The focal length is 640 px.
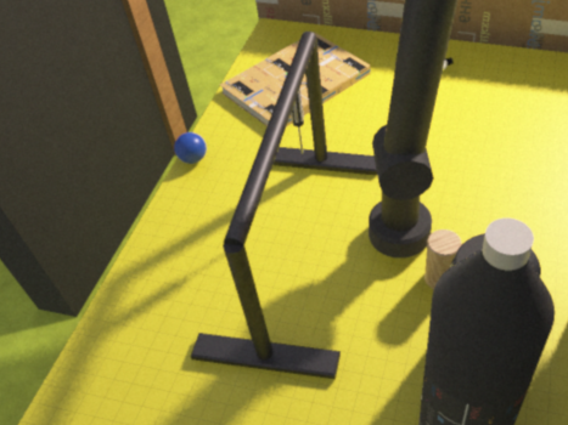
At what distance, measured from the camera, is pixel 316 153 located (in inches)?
34.36

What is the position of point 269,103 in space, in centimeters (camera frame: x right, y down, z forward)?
(-2.0, -16.1, 96.8)

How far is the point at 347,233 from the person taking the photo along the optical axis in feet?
2.650

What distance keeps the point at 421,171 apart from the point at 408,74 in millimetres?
117

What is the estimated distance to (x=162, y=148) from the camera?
2.102 m

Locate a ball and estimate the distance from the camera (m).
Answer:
(190, 147), 0.893 m

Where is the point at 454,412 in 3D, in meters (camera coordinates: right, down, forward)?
(0.137, 0.161, 0.500)

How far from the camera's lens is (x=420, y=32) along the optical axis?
21.93 inches

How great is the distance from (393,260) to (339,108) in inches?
11.66

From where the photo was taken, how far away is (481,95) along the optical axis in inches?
37.63

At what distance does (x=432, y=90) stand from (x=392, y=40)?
0.498 m

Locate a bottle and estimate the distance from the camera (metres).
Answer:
(483, 350), 0.420 metres

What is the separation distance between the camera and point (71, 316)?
1807 mm

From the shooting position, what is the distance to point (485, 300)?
408mm

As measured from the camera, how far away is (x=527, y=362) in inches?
16.98

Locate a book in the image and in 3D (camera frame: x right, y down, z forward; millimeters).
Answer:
[271, 72], at (-17, -218, 1018)

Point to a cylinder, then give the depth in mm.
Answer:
(439,254), 684 mm
